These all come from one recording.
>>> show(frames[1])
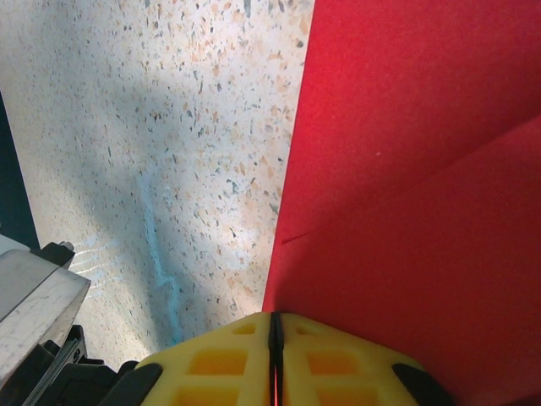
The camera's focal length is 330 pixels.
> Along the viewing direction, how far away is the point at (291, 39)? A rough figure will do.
0.07 m
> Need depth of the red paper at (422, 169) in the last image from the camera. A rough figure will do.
0.06 m
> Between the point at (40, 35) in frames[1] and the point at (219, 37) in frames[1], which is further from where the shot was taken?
The point at (40, 35) in frames[1]
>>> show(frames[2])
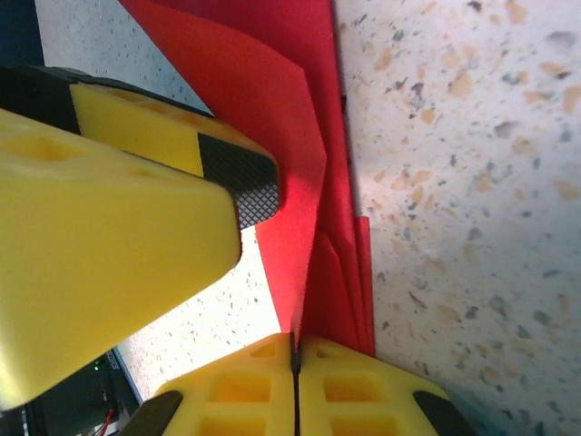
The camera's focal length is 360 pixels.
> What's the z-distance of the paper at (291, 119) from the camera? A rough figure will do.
0.08 m
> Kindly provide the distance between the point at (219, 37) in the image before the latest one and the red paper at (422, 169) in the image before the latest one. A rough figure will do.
0.06 m
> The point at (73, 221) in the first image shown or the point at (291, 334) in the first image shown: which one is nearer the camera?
The point at (291, 334) in the first image shown
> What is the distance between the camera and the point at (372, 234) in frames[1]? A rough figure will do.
0.07 m
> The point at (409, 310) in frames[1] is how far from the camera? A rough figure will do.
0.06 m
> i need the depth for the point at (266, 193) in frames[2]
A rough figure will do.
0.09 m
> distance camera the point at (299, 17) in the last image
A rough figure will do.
0.08 m
